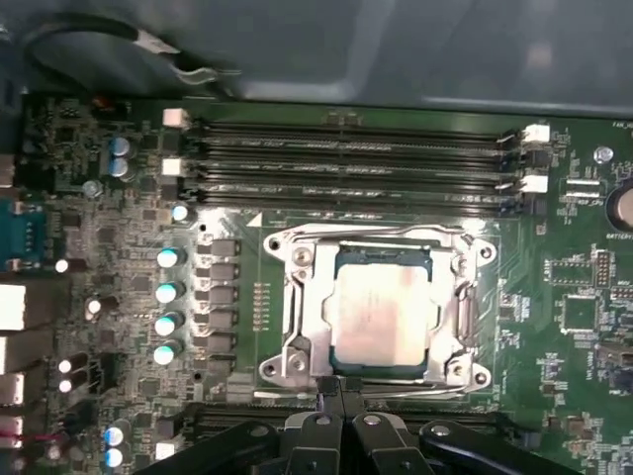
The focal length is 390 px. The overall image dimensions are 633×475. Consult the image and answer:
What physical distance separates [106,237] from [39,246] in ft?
0.10

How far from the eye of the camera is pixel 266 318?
6.84 inches

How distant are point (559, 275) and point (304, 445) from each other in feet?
0.47

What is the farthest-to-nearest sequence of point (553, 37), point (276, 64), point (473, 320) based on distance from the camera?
point (473, 320), point (276, 64), point (553, 37)

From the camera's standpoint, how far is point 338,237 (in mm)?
172

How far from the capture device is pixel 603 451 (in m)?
0.18

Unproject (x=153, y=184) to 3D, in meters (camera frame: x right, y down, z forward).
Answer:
(-0.071, -0.025, 0.173)

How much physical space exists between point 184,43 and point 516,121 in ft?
0.46

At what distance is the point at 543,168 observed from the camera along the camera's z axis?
15.9 centimetres

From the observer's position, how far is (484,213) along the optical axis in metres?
0.17

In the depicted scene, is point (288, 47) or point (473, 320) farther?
point (473, 320)

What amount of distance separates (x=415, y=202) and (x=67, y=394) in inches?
6.83

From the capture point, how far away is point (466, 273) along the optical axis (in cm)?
16.9

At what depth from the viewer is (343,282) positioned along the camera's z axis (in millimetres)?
167

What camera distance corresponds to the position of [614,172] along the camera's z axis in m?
0.18

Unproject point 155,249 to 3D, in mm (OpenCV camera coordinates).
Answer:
(-70, 3, 173)

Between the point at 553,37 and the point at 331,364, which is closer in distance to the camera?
the point at 553,37

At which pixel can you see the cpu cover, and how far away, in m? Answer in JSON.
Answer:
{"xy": [465, 298], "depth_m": 0.169}
